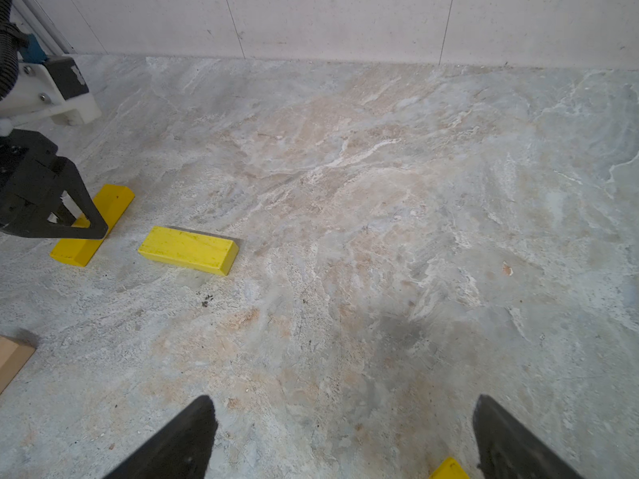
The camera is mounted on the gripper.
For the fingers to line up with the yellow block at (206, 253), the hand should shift 12.4 centimeters to the left.
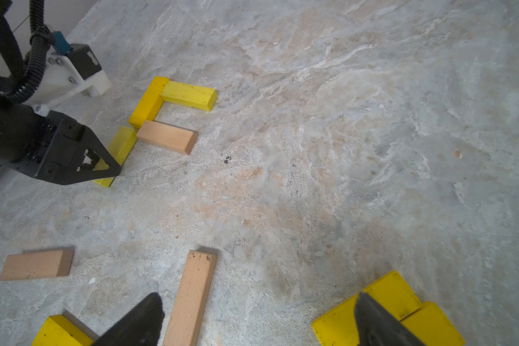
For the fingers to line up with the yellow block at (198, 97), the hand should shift 8.8 centimeters to the left.
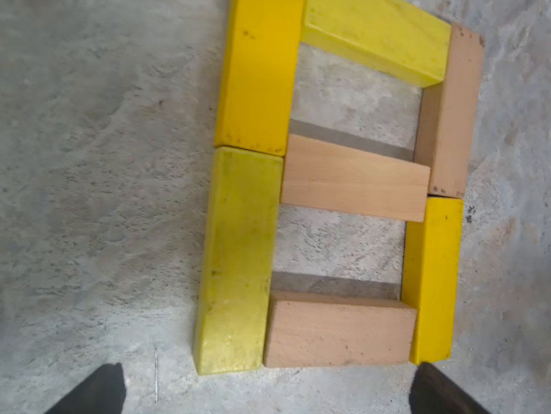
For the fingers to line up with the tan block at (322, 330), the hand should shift 2.6 centimeters to the right.
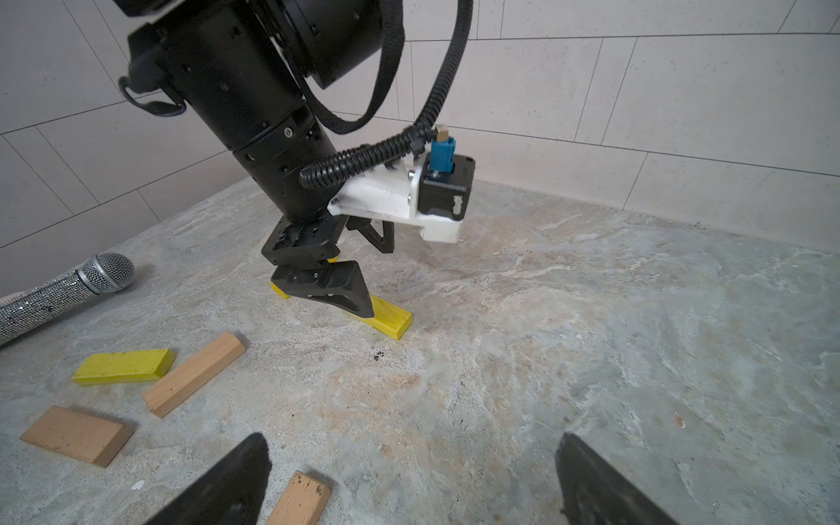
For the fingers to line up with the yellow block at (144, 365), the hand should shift 27.9 centimeters to the left.
